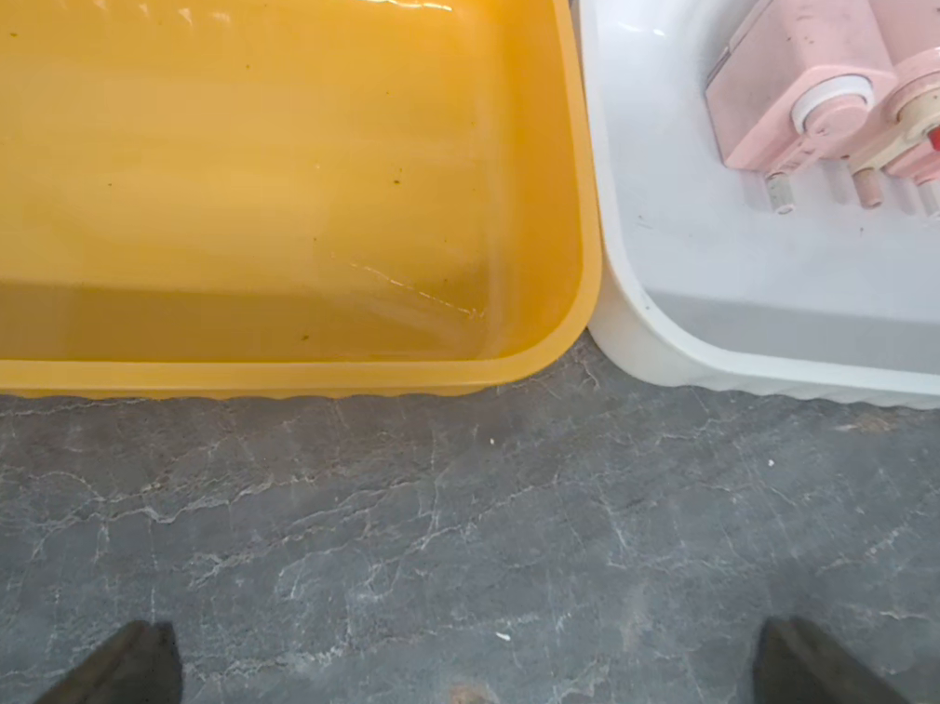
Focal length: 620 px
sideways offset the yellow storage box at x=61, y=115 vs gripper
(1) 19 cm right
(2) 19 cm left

2

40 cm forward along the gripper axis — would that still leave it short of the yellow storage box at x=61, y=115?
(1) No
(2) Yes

1

